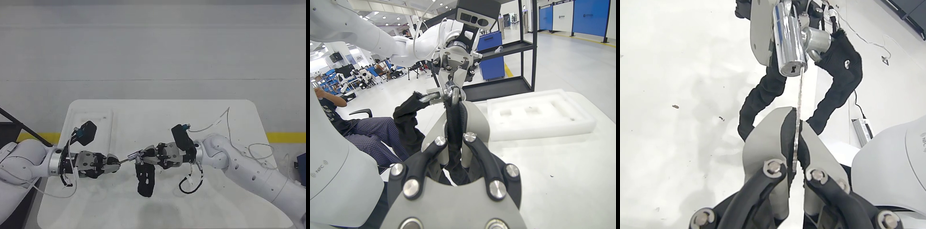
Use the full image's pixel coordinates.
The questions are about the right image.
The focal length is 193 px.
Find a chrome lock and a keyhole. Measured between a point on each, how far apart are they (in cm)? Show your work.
Chrome lock: pixel (789, 38), depth ≈ 12.3 cm
Keyhole: pixel (793, 70), depth ≈ 12.9 cm
Offset across the image ≈ 1.9 cm
Depth offset = 12.9 − 12.3 = 0.6 cm
Distance = √(offset across the image² + depth offset²) = √(1.9² + 0.6²) = 2.0 cm
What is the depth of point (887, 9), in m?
3.656
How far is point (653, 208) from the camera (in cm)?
26.1
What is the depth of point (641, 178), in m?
0.269
